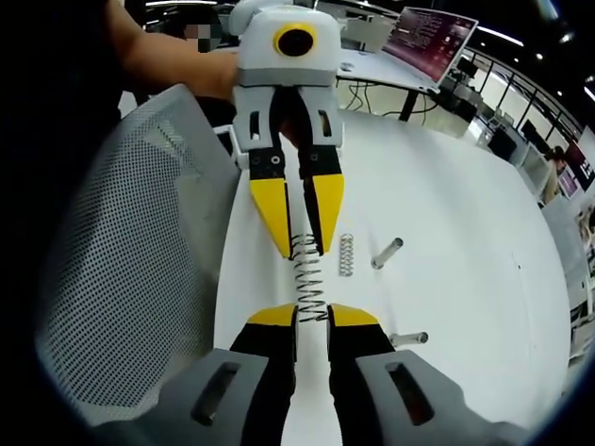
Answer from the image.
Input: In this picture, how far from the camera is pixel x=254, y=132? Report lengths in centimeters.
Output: It's roughly 12.4 cm from the lens.
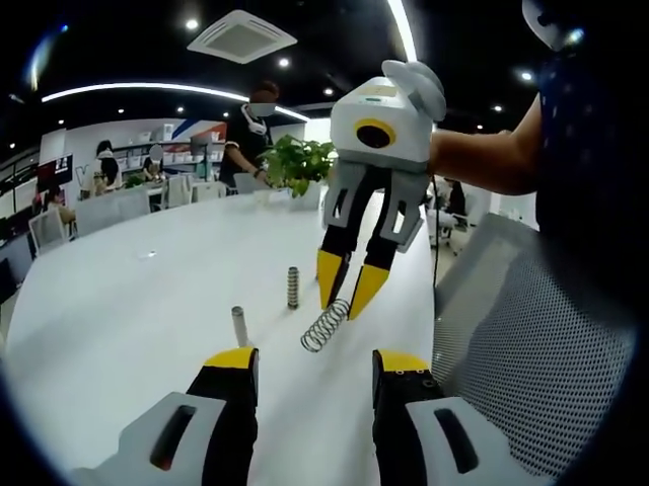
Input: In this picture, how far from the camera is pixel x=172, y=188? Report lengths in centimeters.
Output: It's roughly 209.5 cm from the lens.
